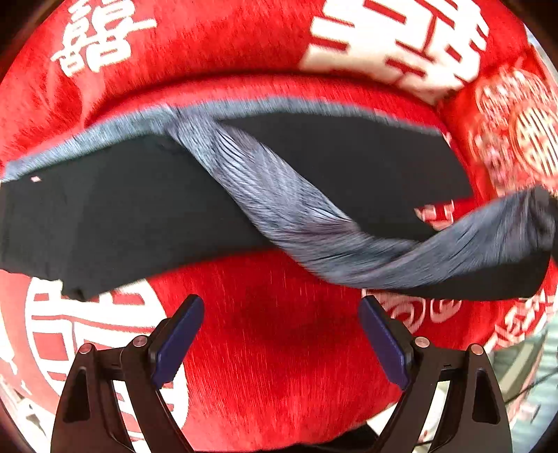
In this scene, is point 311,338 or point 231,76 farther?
point 231,76

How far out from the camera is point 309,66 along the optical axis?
0.237 meters

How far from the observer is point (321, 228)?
178mm

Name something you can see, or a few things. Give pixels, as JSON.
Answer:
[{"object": "grey patterned side band", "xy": [210, 148]}]

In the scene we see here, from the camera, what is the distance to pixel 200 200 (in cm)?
17.5

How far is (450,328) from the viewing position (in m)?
0.188

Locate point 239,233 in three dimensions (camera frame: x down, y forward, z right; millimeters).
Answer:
(-3, 174, -34)

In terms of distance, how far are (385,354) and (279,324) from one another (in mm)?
99

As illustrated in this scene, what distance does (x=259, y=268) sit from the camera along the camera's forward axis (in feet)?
0.556

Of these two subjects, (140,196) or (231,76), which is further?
(231,76)

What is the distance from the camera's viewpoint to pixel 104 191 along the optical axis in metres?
0.164

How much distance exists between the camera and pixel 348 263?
17.6 centimetres

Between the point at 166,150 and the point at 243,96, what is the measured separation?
117mm

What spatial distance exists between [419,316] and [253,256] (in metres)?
0.182

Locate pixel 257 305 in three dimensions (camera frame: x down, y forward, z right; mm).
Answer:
(54, 163, -18)

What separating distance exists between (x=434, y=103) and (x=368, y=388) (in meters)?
0.523

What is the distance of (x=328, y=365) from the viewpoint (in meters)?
0.161
